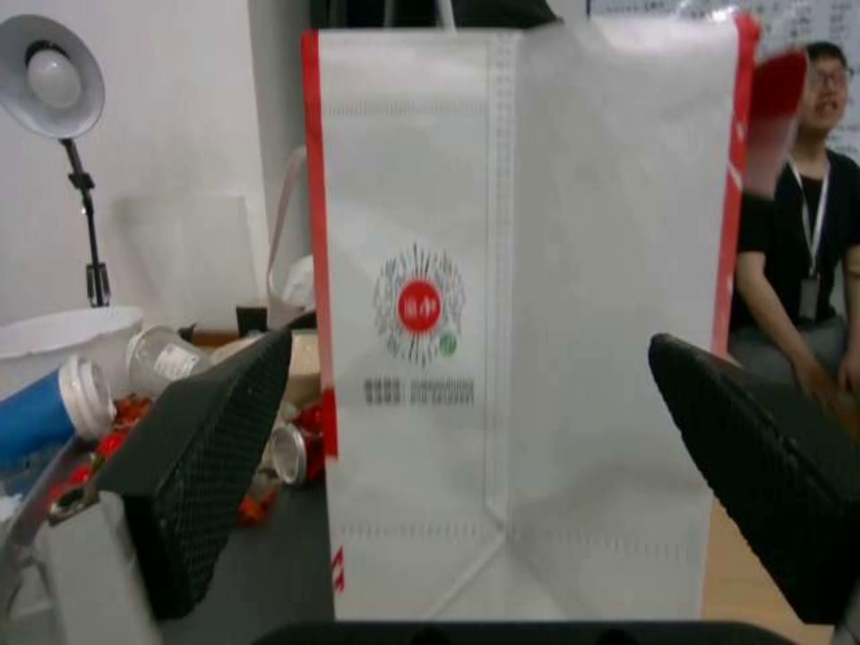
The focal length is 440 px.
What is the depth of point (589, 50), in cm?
17.5
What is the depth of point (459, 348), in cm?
21.2
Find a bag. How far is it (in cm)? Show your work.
Position in the image: (527, 193)
Endpoints: (319, 322), (728, 317)
Size in the image = sqrt((728 - 319)^2 + (322 - 317)^2) = 409 px
Physical size: about 18.1 cm
Distance = focal length * physical size / size in the image = 440 * 18.1 / 409 = 19.5 cm
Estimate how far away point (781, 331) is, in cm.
141.6
